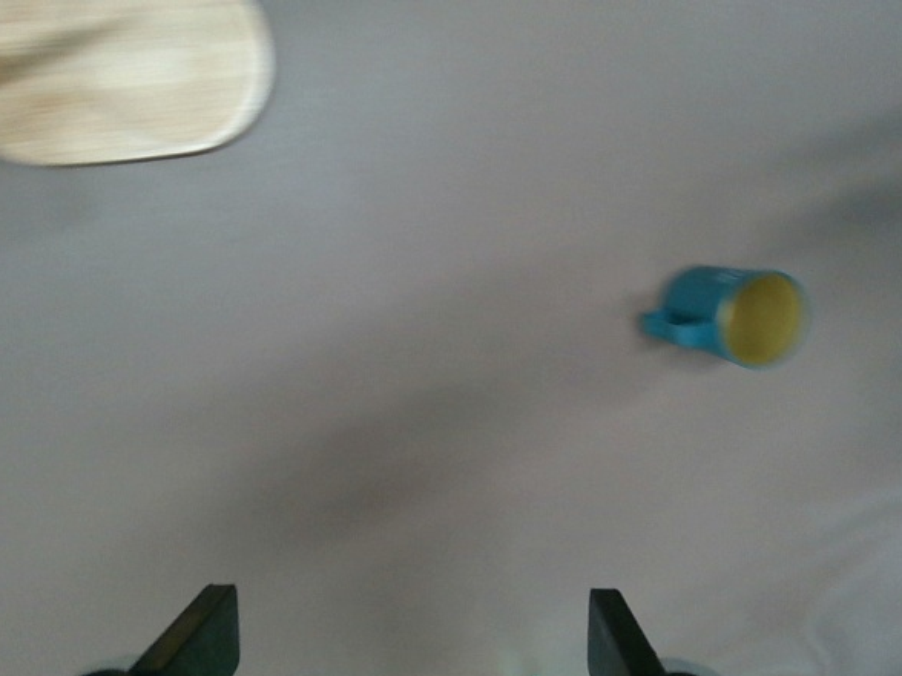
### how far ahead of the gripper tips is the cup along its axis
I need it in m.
0.303 m

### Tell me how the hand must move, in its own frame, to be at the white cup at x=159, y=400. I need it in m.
There isn't a white cup in this view.

